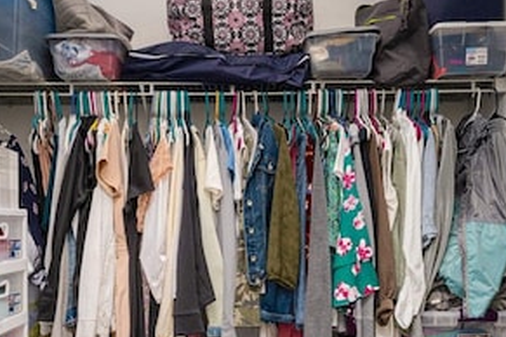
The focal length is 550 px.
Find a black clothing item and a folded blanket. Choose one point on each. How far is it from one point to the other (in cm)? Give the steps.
Black clothing item: pixel (134, 278), depth ≈ 186.9 cm
Folded blanket: pixel (214, 66), depth ≈ 197.7 cm
Difference across the image ≈ 80.2 cm
Depth difference = 197.7 - 186.9 = 10.8 cm
Total distance = √(difference across the image² + depth difference²) = √(80.2² + 10.8²) = 80.9 cm
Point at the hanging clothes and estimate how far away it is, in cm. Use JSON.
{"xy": [482, 214], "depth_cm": 183.4}
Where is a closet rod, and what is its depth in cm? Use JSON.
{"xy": [148, 87], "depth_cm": 207.2}
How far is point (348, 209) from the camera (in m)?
1.83
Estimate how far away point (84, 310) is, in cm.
183.8
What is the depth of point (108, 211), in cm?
187.9
